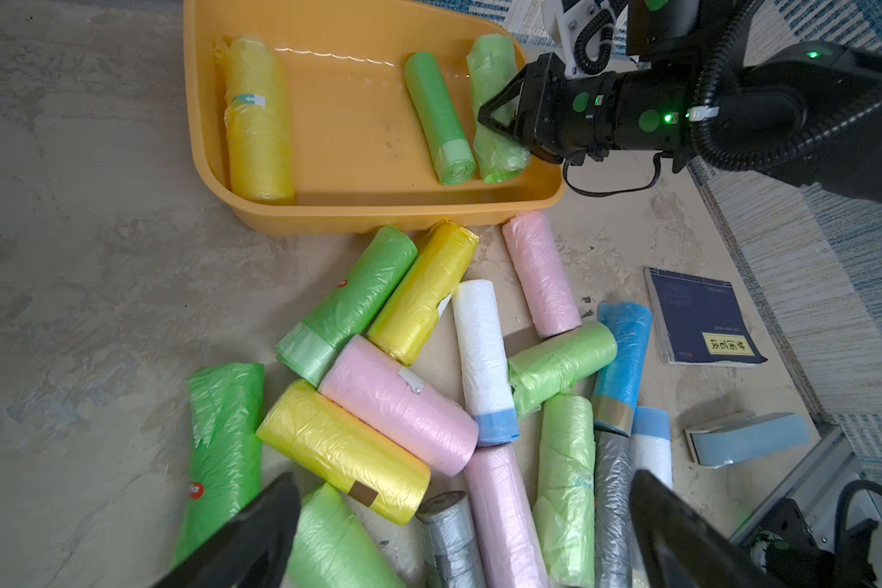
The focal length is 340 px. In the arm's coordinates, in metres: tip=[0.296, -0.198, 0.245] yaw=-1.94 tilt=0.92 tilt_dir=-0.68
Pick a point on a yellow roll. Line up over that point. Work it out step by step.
Yellow roll: pixel (306, 428)
Where the gripper would land: (376, 457)
Offset right in the picture ≈ -0.051 m
Offset up in the picture ≈ 0.018 m
Picture right, in the arm's axes = (cos(yaw), sin(yaw)) = (cos(-1.94), sin(-1.94)) = (-0.361, -0.933)
Picture up, in the arm's axes = (-sin(yaw), cos(yaw)) = (0.933, -0.361)
Move = offset right × picture right + offset up × picture up = -0.051 × (-0.361, -0.933) + 0.018 × (0.933, -0.361) = (0.035, 0.041) m
Goal = tip + move = (0.296, -0.198) + (0.035, 0.041) = (0.331, -0.157) m
Length of the move = √(0.035² + 0.041²) = 0.054 m
Lined up before moving (within 0.02 m)? 0.054 ≥ 0.02, so no
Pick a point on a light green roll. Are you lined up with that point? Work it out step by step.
Light green roll: pixel (564, 483)
Where the gripper would land: (376, 457)
Offset right in the picture ≈ 0.168 m
Offset up in the picture ≈ -0.023 m
Picture right, in the arm's axes = (cos(yaw), sin(yaw)) = (cos(-1.94), sin(-1.94)) = (-0.361, -0.933)
Picture up, in the arm's axes = (-sin(yaw), cos(yaw)) = (0.933, -0.361)
Move = offset right × picture right + offset up × picture up = 0.168 × (-0.361, -0.933) + (-0.023) × (0.933, -0.361) = (-0.082, -0.148) m
Goal = tip + move = (0.296, -0.198) + (-0.082, -0.148) = (0.214, -0.346) m
Length of the move = √((-0.082)² + (-0.148)²) = 0.169 m
Lined up (within 0.02 m)? 0.169 ≥ 0.02, so no
